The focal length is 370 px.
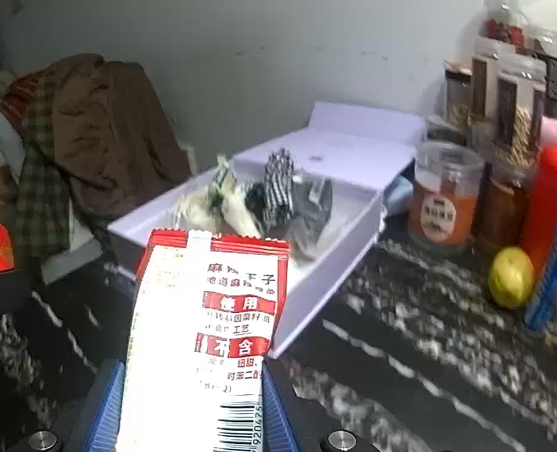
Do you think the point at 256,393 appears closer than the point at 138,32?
Yes

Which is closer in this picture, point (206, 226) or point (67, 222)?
point (206, 226)

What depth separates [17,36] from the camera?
161.7 centimetres

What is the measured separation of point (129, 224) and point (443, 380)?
36.0 cm

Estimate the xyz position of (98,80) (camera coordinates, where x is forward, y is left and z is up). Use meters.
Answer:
(0.829, 0.436, 0.387)

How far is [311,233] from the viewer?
1.237ft

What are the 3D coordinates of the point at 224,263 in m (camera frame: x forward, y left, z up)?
(0.145, 0.021, -0.015)

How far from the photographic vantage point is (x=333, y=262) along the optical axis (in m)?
0.348

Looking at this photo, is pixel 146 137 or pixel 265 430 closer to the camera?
pixel 265 430

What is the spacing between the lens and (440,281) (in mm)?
378

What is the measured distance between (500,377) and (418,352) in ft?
0.272

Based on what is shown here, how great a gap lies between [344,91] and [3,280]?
2.179 feet

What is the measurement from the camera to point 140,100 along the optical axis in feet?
3.035

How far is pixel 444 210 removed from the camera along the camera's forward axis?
394mm

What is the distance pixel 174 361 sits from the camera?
0.114 m

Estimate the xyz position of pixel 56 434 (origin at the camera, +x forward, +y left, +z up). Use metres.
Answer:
(0.064, 0.049, -0.047)

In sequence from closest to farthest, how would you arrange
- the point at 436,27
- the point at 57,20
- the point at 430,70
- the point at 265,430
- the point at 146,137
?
the point at 265,430 < the point at 436,27 < the point at 430,70 < the point at 146,137 < the point at 57,20

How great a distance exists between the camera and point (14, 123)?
0.706 metres

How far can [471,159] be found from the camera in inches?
15.24

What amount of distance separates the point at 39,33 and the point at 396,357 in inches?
78.87

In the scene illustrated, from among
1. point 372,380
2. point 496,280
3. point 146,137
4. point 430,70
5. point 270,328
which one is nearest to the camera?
point 270,328

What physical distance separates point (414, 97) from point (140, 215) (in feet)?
1.589

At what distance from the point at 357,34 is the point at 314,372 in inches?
22.38
